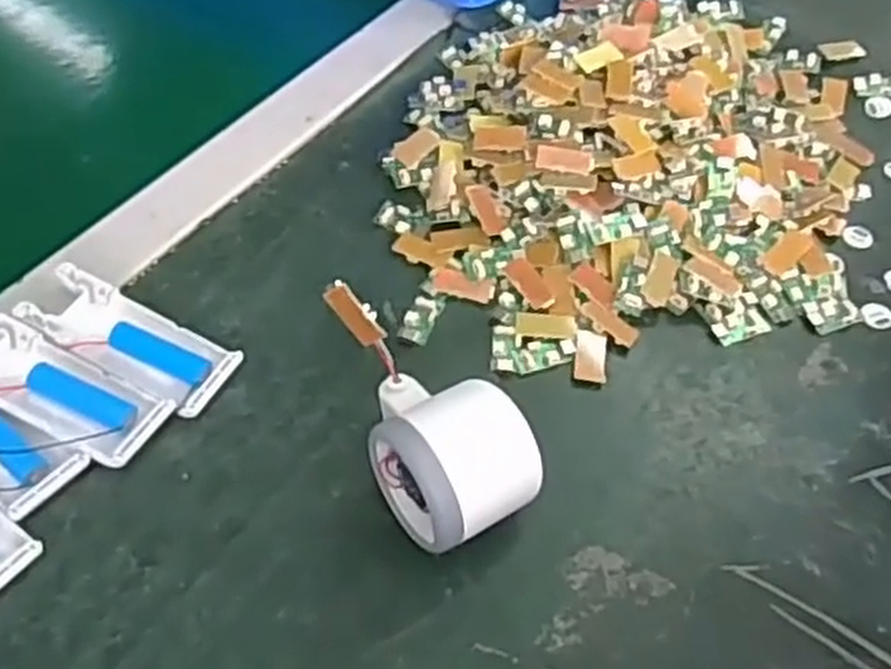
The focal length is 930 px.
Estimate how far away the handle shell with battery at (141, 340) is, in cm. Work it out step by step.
Edges: (20, 303), (211, 401)
True span ≈ 10.3 cm
Span in the image = √((211 − 20)² + (401 − 303)²) = 215 px
Depth = focal length × true span ÷ span in the image = 930 × 10.3 ÷ 215 = 44.6 cm
